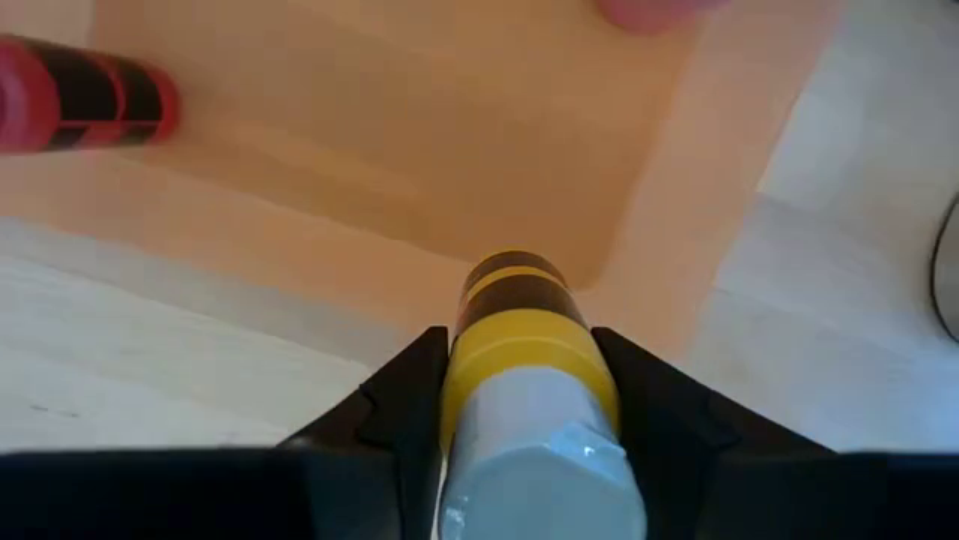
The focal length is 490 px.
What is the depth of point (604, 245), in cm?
22.7
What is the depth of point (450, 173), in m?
0.214
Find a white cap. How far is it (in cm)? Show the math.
Pixel: (541, 485)
Opposite edges: (451, 453), (624, 453)
Span in pixels = 624 - 451 = 173 px
Actual span ≈ 2.3 cm
Distance = focal length × actual span / span in pixels = 490 × 2.3 / 173 = 6.5 cm
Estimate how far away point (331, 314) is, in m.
0.231
